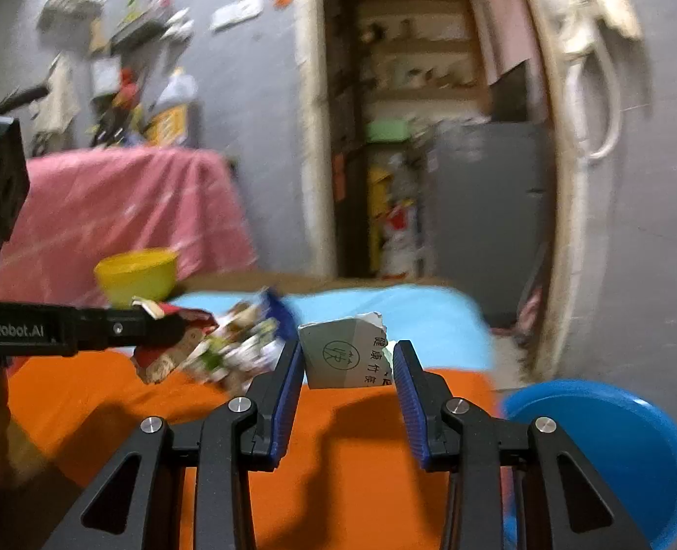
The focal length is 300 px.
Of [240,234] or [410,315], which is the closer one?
[410,315]

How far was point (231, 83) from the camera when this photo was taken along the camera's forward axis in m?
0.717

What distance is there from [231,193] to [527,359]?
3.545ft

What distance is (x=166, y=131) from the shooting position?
580 mm

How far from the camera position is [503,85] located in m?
1.045

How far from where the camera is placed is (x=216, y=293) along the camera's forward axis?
0.392 meters

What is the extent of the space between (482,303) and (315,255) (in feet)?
2.463

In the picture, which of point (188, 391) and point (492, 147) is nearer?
point (188, 391)

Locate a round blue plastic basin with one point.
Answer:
[606,458]

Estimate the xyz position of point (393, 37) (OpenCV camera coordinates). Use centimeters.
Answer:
(37.5, -165.5, 159.5)

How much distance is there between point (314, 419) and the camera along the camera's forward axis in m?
0.158

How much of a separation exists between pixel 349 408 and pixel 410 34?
2.296 m

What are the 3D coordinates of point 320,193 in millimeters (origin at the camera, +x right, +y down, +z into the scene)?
(-49, -219, 790)

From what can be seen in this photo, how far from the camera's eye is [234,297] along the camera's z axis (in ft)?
1.214

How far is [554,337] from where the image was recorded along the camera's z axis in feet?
2.400

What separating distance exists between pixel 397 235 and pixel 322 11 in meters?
1.212

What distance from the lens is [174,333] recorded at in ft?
0.440

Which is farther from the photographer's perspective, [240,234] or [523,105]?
[523,105]
